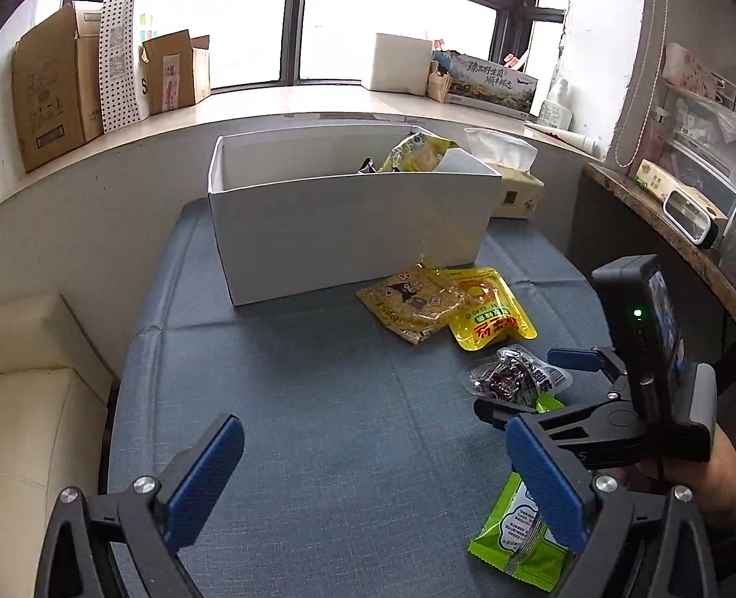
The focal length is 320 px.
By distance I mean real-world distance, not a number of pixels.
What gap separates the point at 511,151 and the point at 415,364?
398 millimetres

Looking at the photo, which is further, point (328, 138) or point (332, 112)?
point (332, 112)

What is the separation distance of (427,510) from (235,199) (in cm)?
26.4

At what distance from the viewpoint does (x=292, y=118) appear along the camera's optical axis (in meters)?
0.432

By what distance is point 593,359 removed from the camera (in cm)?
21.2

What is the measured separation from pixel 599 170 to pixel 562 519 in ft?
2.545

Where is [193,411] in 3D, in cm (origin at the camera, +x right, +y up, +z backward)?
(-13.6, -8.4, -21.0)

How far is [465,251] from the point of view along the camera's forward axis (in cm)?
36.3

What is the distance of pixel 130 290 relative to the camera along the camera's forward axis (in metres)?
0.539

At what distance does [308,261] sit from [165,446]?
8.00 inches

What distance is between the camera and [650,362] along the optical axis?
4.25 inches

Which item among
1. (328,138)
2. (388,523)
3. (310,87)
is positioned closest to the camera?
(388,523)

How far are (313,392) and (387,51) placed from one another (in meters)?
0.852

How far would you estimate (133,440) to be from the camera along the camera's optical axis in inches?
7.11

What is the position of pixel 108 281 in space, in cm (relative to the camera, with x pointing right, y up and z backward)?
(-54.4, 5.0, -50.5)

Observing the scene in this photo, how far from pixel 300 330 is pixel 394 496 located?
0.162 metres

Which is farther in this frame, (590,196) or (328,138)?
(590,196)

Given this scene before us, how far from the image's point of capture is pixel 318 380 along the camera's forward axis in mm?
244

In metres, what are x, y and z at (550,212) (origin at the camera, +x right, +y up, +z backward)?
(0.445, 0.221, -0.675)

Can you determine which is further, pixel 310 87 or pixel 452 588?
pixel 310 87

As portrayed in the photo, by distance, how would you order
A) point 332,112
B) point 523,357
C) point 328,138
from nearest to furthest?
point 523,357 → point 328,138 → point 332,112

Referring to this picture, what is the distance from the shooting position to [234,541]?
14.6cm

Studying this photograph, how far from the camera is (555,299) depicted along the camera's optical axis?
34.8 cm
